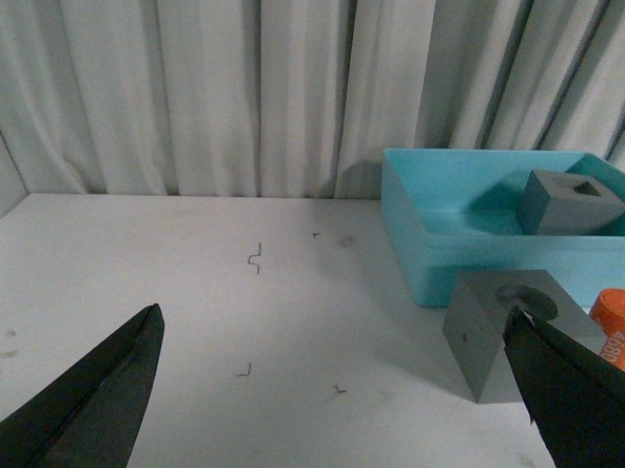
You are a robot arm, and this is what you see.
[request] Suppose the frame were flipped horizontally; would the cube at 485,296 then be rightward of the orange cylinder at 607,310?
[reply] yes
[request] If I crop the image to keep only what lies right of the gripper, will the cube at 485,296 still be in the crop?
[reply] yes
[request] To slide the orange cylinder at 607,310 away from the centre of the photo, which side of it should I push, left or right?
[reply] left
